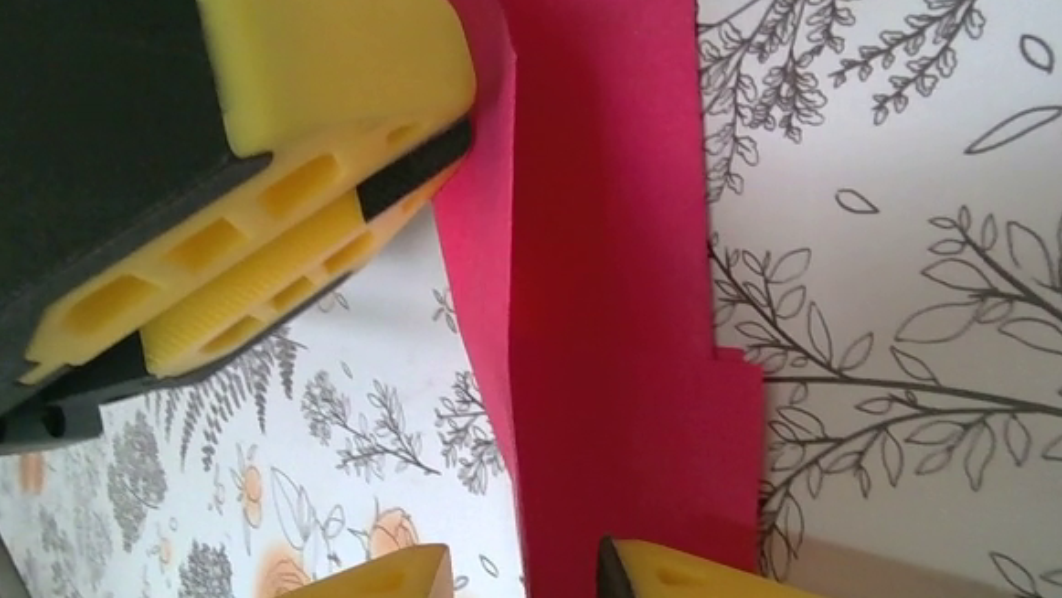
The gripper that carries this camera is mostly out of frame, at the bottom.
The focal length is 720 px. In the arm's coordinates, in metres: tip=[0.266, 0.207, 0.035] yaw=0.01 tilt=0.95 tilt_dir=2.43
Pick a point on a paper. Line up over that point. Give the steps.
Paper: at (635, 428)
Going straight down, the gripper lands at: (645, 544)
Error right in the image ≈ 0.002 m
Error up in the image ≈ 0.018 m
Image right, in the arm's axes = (cos(yaw), sin(yaw)) = (cos(0.01), sin(0.01)) = (1.000, 0.010)
Image up, in the arm's axes = (-sin(yaw), cos(yaw)) = (-0.010, 1.000)
Move = error right × image right + error up × image up = 0.002 × (1.000, 0.010) + 0.018 × (-0.010, 1.000) = (0.002, 0.018) m
Goal = tip + move = (0.266, 0.207) + (0.002, 0.018) = (0.268, 0.225) m
Length of the move = √(0.002² + 0.018²) = 0.018 m
Lined up already (within 0.02 m)? 0.018 < 0.02, so yes
